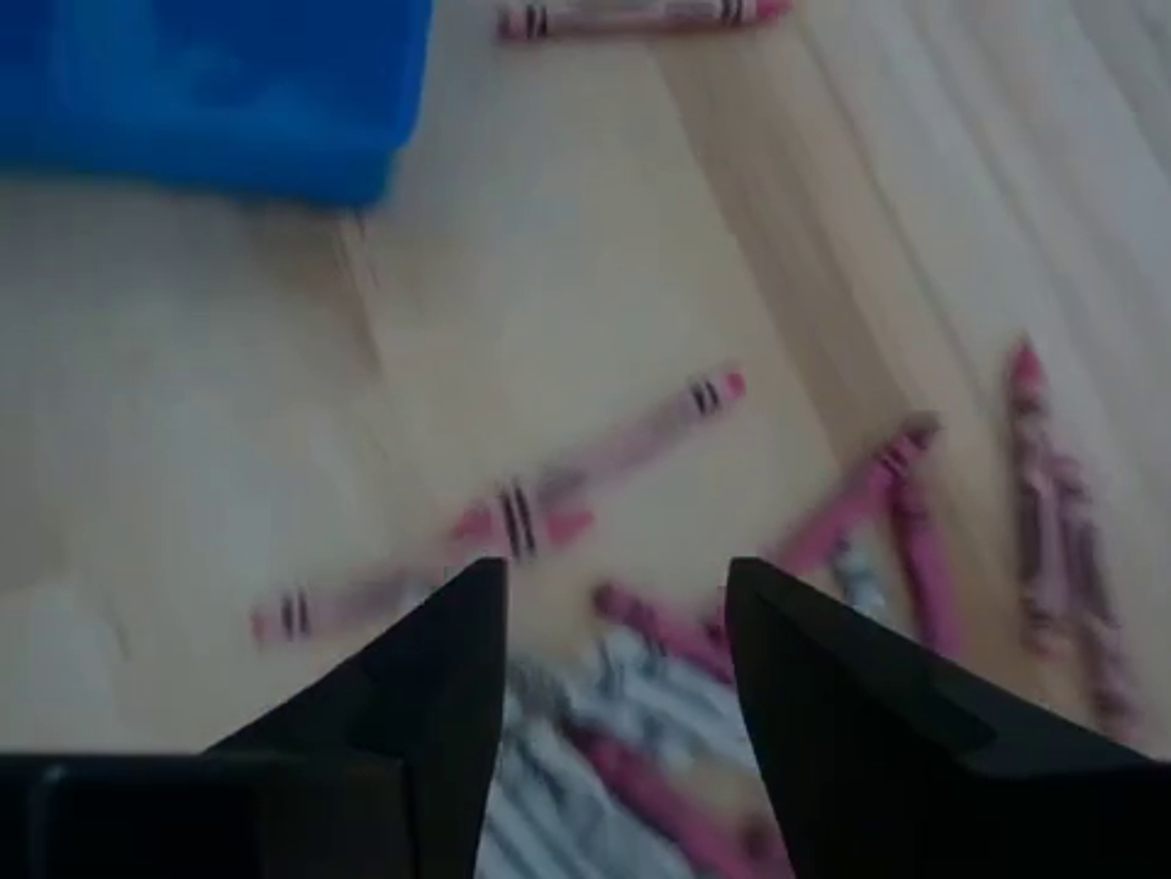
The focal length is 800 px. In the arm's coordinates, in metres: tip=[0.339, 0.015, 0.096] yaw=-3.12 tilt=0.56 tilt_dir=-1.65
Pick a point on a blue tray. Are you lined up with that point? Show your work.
Blue tray: pixel (252, 96)
Spot straight below the gripper: (566, 591)
Error right in the image: about -0.074 m
Error up in the image: about 0.104 m
Image right, in the arm's axes = (cos(yaw), sin(yaw)) = (cos(-3.12), sin(-3.12)) = (-1.000, -0.022)
Image up, in the arm's axes = (-sin(yaw), cos(yaw)) = (0.022, -1.000)
Move = error right * image right + error up * image up = -0.074 * (-1.000, -0.022) + 0.104 * (0.022, -1.000) = (0.076, -0.102) m
Goal = tip + move = (0.339, 0.015) + (0.076, -0.102) = (0.415, -0.087) m
Length of the move = sqrt(0.076^2 + (-0.102)^2) = 0.127 m
Lined up (within 0.02 m)? 0.127 >= 0.02, so no
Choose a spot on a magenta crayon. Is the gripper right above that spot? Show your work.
Magenta crayon: pixel (1042, 589)
Spot straight below the gripper: (566, 591)
Error right in the image: about 0.134 m
Error up in the image: about 0.001 m
Image right, in the arm's axes = (cos(yaw), sin(yaw)) = (cos(-3.12), sin(-3.12)) = (-1.000, -0.022)
Image up, in the arm's axes = (-sin(yaw), cos(yaw)) = (0.022, -1.000)
Move = error right * image right + error up * image up = 0.134 * (-1.000, -0.022) + 0.001 * (0.022, -1.000) = (-0.134, -0.004) m
Goal = tip + move = (0.339, 0.015) + (-0.134, -0.004) = (0.205, 0.011) m
Length of the move = sqrt((-0.134)^2 + (-0.004)^2) = 0.134 m
Lined up (within 0.02 m)? 0.134 >= 0.02, so no
